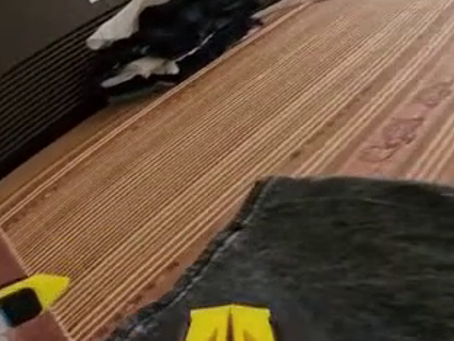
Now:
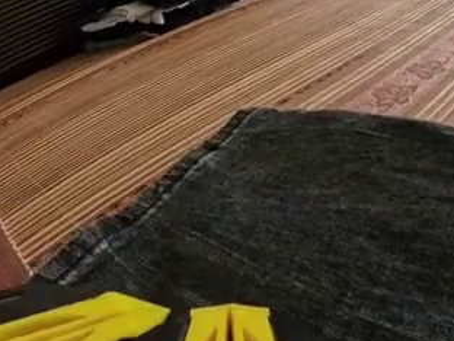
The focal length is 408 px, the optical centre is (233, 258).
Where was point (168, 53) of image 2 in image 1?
[185, 106]
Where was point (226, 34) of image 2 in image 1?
[238, 77]
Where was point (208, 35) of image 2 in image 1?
[222, 80]
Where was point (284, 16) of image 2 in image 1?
[292, 48]
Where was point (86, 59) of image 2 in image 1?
[111, 116]
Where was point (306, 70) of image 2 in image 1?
[317, 112]
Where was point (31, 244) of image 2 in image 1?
[79, 330]
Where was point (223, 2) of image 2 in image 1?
[232, 39]
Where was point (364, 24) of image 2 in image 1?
[370, 46]
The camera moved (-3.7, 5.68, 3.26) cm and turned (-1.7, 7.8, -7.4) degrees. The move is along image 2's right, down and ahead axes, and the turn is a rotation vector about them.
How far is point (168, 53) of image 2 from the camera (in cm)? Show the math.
Match in image 1: (185, 106)
Lens distortion: too large to triangulate
Estimated depth ≈ 82.0 cm
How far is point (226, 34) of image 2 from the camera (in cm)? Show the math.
Match in image 1: (238, 77)
Lens distortion: too large to triangulate
Estimated depth ≈ 84.1 cm
